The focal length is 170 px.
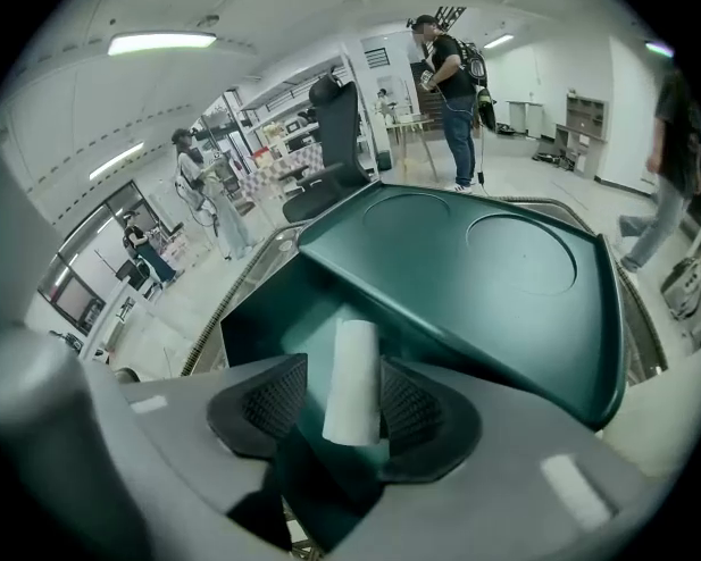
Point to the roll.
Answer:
(352,383)

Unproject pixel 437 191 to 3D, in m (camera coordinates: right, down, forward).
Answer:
(0.092, -0.092, 0.156)

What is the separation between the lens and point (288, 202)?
1.161m

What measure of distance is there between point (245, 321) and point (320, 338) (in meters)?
0.082

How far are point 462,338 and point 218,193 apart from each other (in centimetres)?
213.0

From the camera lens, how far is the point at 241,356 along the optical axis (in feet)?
0.447

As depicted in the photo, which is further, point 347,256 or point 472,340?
point 347,256

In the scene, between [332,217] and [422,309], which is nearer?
[422,309]

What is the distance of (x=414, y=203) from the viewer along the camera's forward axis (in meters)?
0.155

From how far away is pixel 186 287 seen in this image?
2094 mm

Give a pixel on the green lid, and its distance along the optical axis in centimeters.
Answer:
[494,276], 8.5 centimeters

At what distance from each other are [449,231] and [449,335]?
0.082m

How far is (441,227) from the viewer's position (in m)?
0.124

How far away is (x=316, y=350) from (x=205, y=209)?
209.9 cm

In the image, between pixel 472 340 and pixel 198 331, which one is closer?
pixel 472 340

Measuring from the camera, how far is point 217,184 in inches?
52.19

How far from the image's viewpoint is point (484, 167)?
177.0 cm

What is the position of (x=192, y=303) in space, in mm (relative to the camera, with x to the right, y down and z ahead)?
(-2042, 320, 1731)

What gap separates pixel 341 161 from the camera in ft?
2.903
